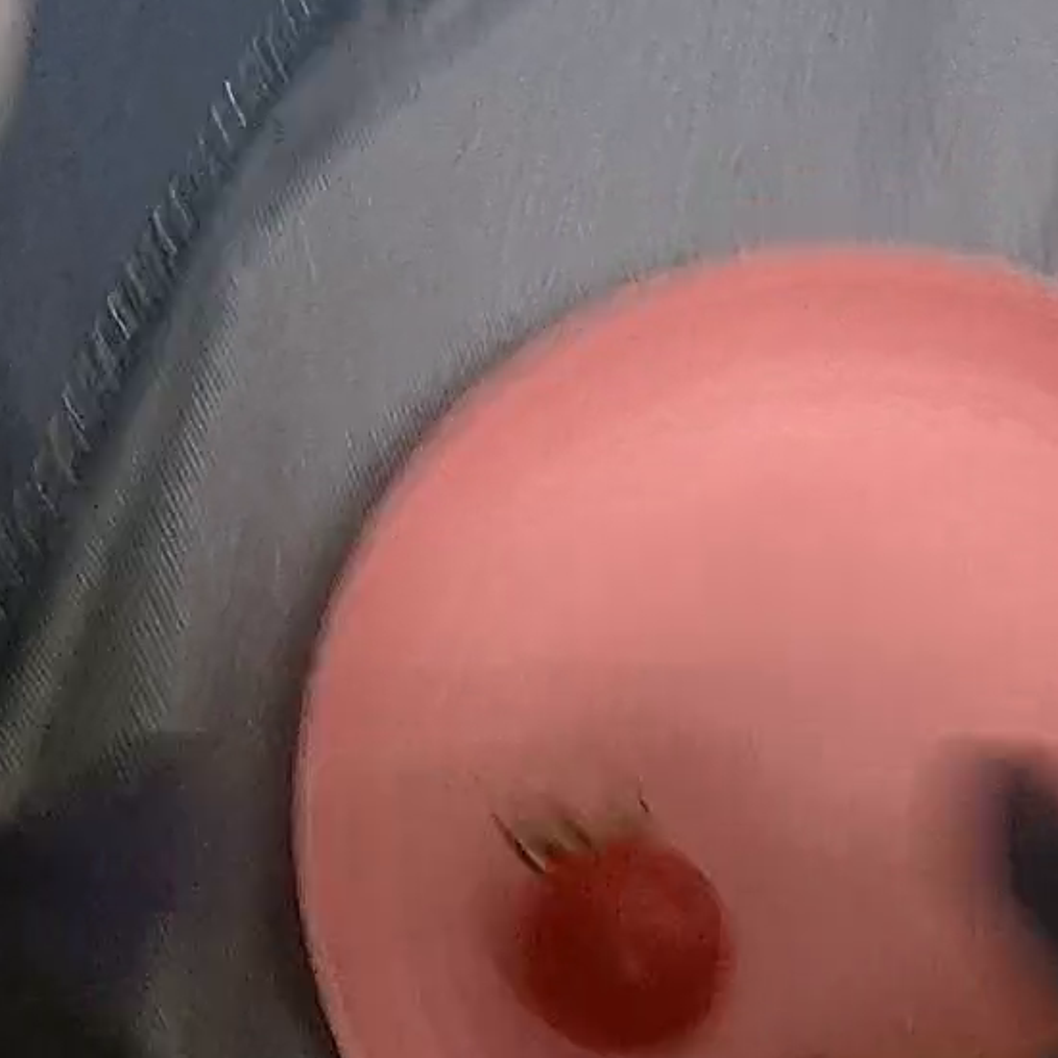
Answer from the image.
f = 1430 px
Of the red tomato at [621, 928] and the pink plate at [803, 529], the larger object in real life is the pink plate.
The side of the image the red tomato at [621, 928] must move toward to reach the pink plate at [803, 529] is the right.
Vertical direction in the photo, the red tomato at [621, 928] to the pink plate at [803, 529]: up.
